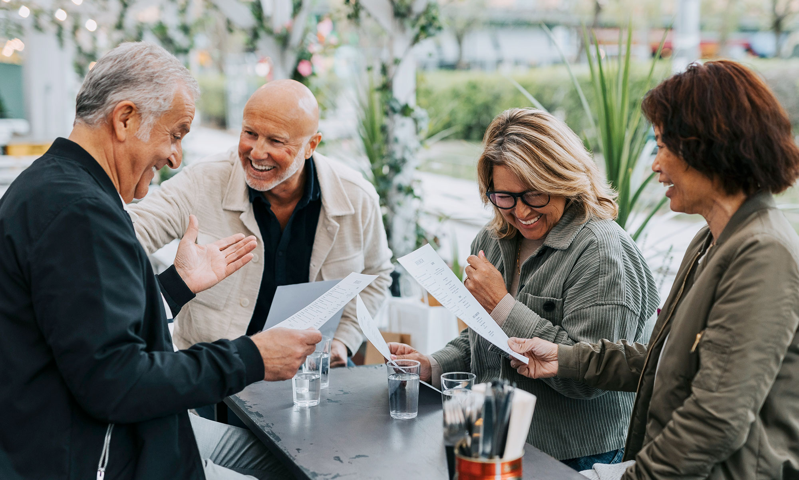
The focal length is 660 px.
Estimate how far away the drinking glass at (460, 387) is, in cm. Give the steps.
Endpoints: (440, 378), (476, 378)
Physical span ≈ 8.3 cm
Apparent span = 476 - 440 = 36 px
Distance = focal length × physical span / apparent span = 660 × 8.3 / 36 = 152.2 cm
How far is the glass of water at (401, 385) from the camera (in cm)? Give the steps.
Endpoints: (403, 359), (403, 419)
Physical span ≈ 14.8 cm
Apparent span = 419 - 359 = 60 px
Distance = focal length × physical span / apparent span = 660 × 14.8 / 60 = 162.8 cm
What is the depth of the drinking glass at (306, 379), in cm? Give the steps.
Endpoints: (313, 351), (310, 406)
Physical span ≈ 14.5 cm
Apparent span = √((313 - 310)² + (406 - 351)²) = 55 px
Distance = focal length × physical span / apparent span = 660 × 14.5 / 55 = 174.0 cm
